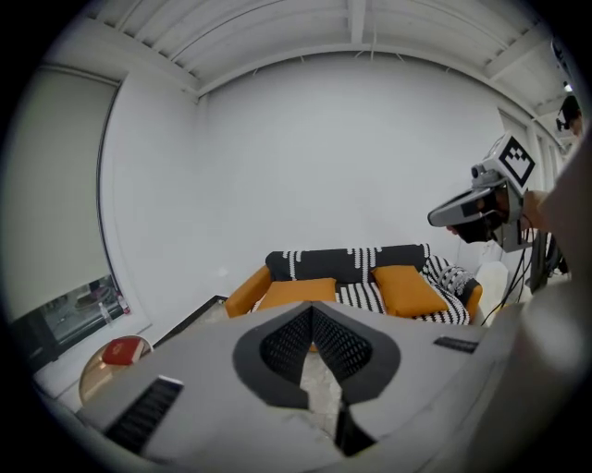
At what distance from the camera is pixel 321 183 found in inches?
43.94

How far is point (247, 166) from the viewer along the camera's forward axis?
119.7 cm

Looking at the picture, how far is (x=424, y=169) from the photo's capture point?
2.992ft

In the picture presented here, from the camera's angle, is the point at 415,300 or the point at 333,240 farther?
the point at 333,240

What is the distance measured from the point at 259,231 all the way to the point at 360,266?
977mm

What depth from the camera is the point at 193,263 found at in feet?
4.233

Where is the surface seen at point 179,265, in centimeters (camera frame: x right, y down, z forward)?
(-124.2, 32.6, 112.4)

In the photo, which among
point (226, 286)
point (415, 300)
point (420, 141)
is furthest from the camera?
point (226, 286)

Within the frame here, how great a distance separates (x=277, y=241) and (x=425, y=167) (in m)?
1.518

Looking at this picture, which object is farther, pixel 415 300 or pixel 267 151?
pixel 267 151

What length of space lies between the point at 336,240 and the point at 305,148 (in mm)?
840

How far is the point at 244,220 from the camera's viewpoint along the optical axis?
131.5cm

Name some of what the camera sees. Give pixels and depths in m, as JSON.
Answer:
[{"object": "sofa", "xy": [351, 263], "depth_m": 1.135}]

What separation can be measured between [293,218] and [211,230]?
97.2 centimetres

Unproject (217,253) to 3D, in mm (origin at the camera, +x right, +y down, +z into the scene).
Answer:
(-977, 232, 1452)

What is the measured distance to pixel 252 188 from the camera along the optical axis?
123.5 centimetres

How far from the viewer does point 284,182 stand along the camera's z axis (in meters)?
1.172

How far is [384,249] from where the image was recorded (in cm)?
109.9
